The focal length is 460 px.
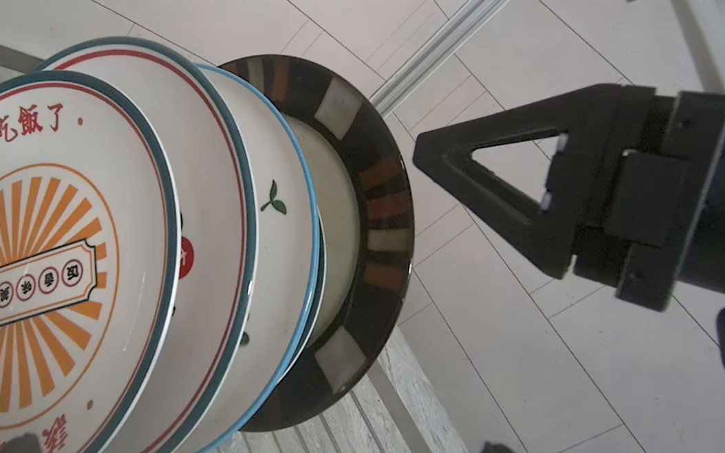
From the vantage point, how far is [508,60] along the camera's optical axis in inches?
30.79

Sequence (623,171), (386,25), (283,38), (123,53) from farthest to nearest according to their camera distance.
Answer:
(386,25) → (283,38) → (123,53) → (623,171)

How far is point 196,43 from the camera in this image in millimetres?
550

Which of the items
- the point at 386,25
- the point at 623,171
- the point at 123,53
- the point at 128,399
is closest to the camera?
the point at 128,399

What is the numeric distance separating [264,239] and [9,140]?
139 millimetres

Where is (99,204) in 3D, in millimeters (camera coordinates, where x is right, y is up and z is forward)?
(-117, 9, 185)

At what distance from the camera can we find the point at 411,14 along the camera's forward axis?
740 millimetres

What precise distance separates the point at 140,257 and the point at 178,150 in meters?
0.05

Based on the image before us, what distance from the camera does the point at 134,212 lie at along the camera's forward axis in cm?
17.8

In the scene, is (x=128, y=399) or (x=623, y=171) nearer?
(x=128, y=399)

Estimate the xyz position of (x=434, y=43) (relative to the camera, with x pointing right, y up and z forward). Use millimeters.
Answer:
(112, 290, 808)

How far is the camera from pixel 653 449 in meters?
0.67

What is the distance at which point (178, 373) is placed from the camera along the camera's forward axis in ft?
0.57

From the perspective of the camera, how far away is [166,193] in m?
0.17

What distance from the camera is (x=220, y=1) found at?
1.726 feet

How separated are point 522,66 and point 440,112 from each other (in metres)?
0.13

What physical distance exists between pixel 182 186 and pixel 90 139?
5.1cm

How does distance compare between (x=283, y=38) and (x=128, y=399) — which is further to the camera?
(x=283, y=38)

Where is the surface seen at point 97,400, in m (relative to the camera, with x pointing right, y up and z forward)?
(-0.101, -0.062, 0.161)

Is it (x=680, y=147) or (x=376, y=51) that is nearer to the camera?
(x=680, y=147)

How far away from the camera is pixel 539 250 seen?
20.0 cm

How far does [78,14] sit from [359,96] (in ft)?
1.21

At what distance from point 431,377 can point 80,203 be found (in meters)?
0.69
